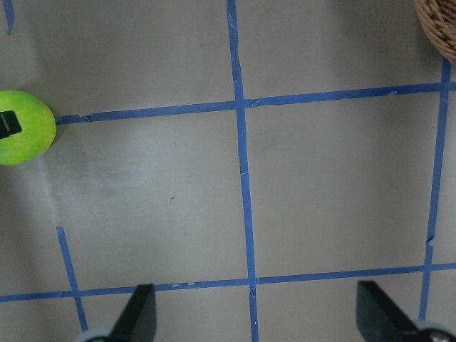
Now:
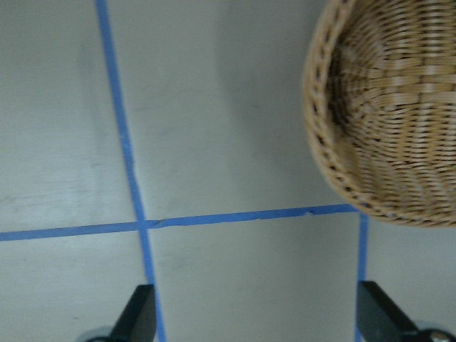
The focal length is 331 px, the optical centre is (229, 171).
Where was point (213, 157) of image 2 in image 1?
[308, 36]
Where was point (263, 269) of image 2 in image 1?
[347, 150]
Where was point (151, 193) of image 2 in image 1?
[250, 72]
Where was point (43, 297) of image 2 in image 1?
[149, 175]
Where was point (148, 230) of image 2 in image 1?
[245, 109]
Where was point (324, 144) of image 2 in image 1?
out of view
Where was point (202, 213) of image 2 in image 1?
[295, 92]
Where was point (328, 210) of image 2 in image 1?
[410, 90]
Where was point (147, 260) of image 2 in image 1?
[242, 139]
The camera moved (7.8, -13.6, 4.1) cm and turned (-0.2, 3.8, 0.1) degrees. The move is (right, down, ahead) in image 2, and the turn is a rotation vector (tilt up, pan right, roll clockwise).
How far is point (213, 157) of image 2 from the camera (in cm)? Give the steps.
Match in image 1: (308, 36)
Lens distortion: small
Without the rotation = (308, 36) rotated by (0.2, -3.8, -0.1) degrees = (285, 36)
Parallax in y = 36 - 157 = -121 px
Pixels from centre = 36 - 171 = -135 px
Depth = (focal length * move down - pixels from centre * move ahead) / parallax = (331 * (-13.6) - (-135) * 4.1) / (-121) = (-4501.6 - (-553.5)) / (-121) = -3948.1 / (-121) = 32.6 cm
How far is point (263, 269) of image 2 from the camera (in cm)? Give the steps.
Match in image 1: (347, 150)
Lens distortion: small
Without the rotation = (347, 150) rotated by (0.2, -3.8, -0.1) degrees = (323, 149)
Parallax in y = 149 - 269 = -120 px
Pixels from centre = 149 - 171 = -22 px
Depth = (focal length * move down - pixels from centre * move ahead) / parallax = (331 * (-13.6) - (-22) * 4.1) / (-120) = (-4501.6 - (-90.2)) / (-120) = -4411.4 / (-120) = 36.8 cm
